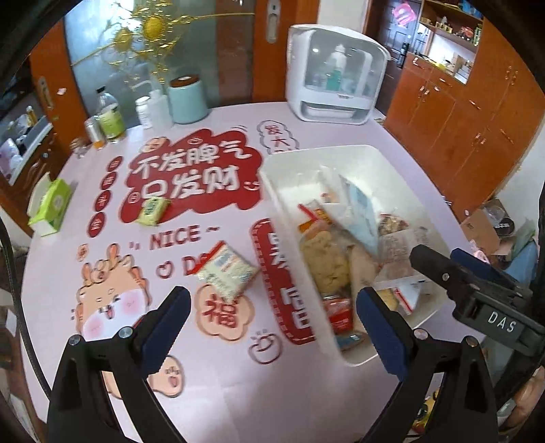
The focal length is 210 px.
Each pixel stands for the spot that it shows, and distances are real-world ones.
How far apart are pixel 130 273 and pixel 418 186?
0.665m

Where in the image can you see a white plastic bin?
(273, 177)

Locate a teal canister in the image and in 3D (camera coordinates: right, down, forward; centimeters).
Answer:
(187, 99), at (-22.6, -35.7, 45.4)

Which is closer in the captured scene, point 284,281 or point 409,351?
point 409,351

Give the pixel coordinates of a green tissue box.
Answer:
[51, 204]

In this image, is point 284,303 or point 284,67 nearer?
point 284,303

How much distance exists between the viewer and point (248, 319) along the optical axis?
26.7 cm

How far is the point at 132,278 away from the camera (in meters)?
0.281

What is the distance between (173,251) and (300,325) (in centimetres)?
22.6

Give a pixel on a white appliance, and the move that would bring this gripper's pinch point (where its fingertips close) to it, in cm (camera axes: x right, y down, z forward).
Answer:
[334, 72], offset (17.2, -46.6, 29.9)

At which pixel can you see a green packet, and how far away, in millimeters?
(153,210), 334 millimeters

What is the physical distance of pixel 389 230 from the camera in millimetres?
320

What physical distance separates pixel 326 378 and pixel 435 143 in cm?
199.2

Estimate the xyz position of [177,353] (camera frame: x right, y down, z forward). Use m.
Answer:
(-0.128, 0.169, 0.231)

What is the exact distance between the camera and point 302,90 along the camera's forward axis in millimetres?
450

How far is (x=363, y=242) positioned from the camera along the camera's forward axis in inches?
11.45

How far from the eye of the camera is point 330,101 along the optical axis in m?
0.470

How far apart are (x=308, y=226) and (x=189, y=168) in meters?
0.283

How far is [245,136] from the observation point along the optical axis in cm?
48.7

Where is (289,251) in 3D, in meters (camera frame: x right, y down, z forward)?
(0.024, 0.027, 0.270)

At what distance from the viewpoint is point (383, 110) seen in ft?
7.285
